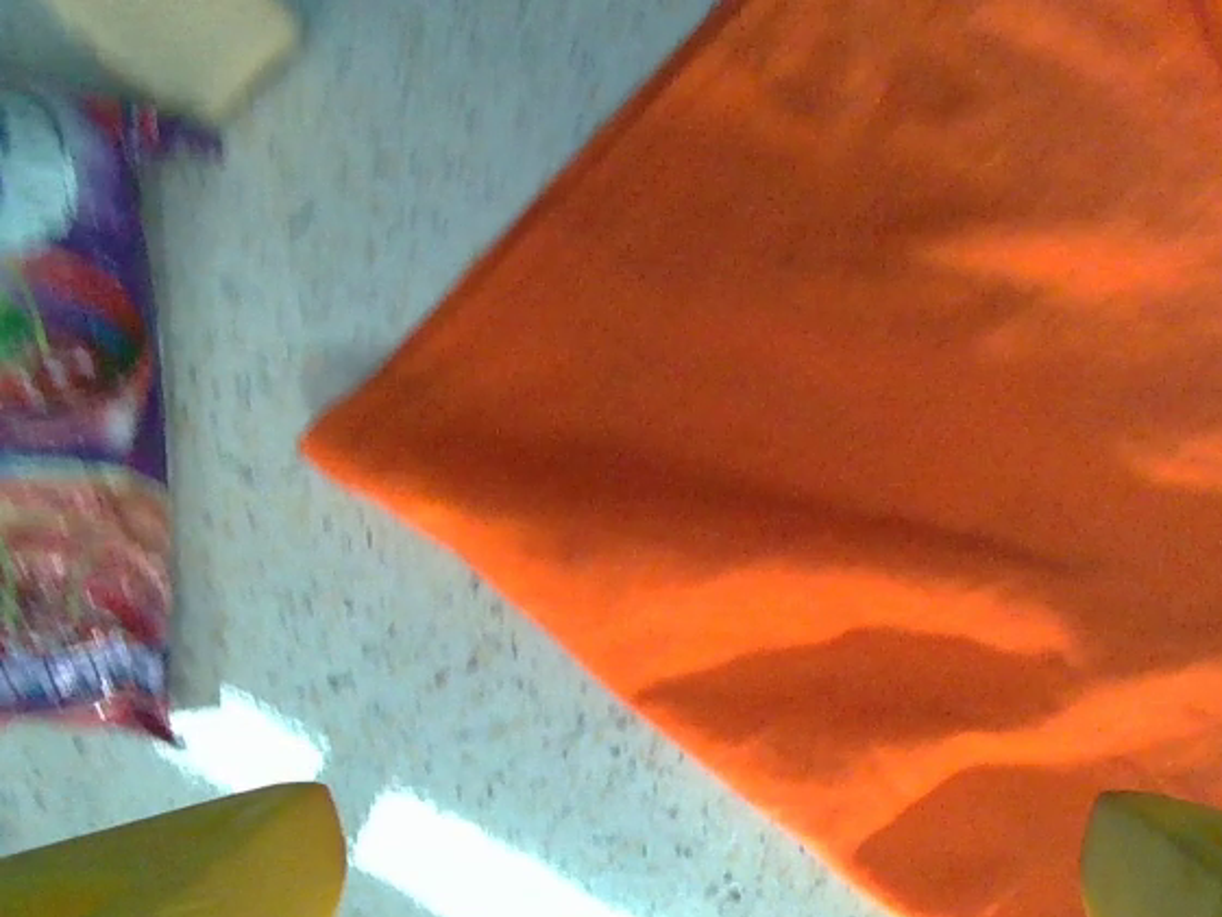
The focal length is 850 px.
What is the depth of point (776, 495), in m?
0.235
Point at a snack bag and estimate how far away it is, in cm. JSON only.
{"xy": [83, 512], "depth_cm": 18.0}
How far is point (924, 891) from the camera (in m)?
0.260
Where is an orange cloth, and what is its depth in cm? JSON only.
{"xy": [918, 404], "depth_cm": 24.5}
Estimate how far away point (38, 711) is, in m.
0.191
